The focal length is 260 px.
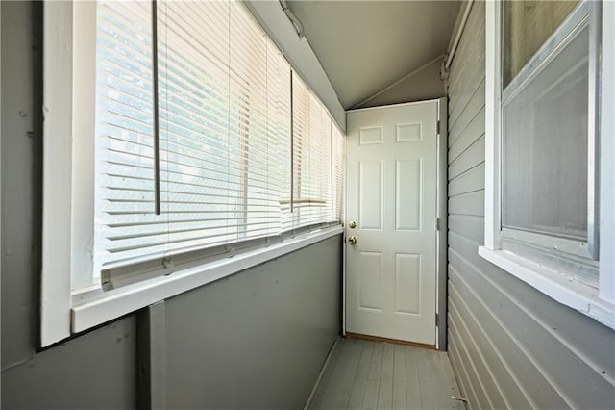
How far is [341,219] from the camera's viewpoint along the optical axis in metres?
2.65

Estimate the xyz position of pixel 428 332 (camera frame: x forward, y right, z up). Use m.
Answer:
(2.40, 1.09, -1.15)

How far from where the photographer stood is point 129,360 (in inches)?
22.5

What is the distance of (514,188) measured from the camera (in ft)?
3.40

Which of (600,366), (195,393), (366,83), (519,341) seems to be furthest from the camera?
(366,83)

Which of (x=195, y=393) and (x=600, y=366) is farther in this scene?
(x=195, y=393)

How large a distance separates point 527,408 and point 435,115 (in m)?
2.16

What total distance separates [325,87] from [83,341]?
200 centimetres

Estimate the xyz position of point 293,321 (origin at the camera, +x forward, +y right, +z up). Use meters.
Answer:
(1.45, -0.08, -0.64)

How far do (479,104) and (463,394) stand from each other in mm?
1806

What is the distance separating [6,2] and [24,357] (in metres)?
0.53

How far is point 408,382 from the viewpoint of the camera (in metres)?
1.93

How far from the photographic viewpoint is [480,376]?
136cm

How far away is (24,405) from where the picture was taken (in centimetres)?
41

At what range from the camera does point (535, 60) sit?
0.87 meters

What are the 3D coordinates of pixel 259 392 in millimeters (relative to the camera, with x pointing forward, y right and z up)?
(1091, -196, -772)

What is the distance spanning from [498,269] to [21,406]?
4.75ft

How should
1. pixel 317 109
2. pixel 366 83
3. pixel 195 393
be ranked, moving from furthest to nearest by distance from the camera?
pixel 366 83 → pixel 317 109 → pixel 195 393

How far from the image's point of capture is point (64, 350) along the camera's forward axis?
0.46m

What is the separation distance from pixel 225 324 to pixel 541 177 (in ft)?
3.72

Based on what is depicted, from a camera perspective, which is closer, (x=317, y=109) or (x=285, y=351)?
(x=285, y=351)

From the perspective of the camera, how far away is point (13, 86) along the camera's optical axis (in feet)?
1.28

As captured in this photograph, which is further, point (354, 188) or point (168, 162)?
point (354, 188)
